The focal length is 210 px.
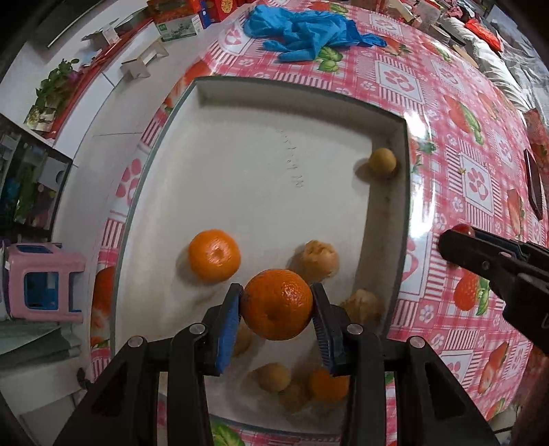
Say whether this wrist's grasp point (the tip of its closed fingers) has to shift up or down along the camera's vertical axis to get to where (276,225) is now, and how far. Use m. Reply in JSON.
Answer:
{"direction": "up", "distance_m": 0.041}

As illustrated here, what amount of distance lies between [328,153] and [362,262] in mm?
100

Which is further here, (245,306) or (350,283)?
(350,283)

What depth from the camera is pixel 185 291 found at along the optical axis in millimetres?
162

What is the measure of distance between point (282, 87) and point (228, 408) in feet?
0.992

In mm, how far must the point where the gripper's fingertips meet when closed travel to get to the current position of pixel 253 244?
48

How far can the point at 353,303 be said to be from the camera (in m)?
0.142

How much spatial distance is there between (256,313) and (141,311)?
13.3 centimetres

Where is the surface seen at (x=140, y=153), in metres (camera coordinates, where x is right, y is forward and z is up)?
(-0.124, 0.153, 0.073)

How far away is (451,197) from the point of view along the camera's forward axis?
17.5 centimetres

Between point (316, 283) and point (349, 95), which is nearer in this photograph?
point (316, 283)

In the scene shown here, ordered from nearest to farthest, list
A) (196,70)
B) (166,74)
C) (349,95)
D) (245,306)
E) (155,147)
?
1. (245,306)
2. (155,147)
3. (196,70)
4. (349,95)
5. (166,74)

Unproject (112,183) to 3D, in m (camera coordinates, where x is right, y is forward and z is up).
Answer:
(-0.824, 0.804, 0.255)

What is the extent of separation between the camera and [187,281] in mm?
163

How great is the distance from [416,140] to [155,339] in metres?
0.339

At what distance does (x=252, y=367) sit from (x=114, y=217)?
0.176 meters

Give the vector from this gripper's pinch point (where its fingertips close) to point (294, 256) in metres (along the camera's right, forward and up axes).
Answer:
(0.014, 0.035, 0.017)

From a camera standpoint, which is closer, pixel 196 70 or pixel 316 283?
pixel 316 283

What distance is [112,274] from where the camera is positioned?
0.476 feet

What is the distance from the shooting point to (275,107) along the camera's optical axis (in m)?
0.184

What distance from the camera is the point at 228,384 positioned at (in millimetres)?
150

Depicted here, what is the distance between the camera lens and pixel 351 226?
0.169 metres

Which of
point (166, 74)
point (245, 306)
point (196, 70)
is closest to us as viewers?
point (245, 306)

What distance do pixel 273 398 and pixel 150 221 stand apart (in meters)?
0.193

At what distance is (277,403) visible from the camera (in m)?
0.147

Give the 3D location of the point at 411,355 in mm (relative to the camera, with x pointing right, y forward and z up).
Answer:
(50, 57, -45)

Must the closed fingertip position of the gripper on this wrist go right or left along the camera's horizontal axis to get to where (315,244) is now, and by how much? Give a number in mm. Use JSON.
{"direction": "right", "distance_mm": 28}
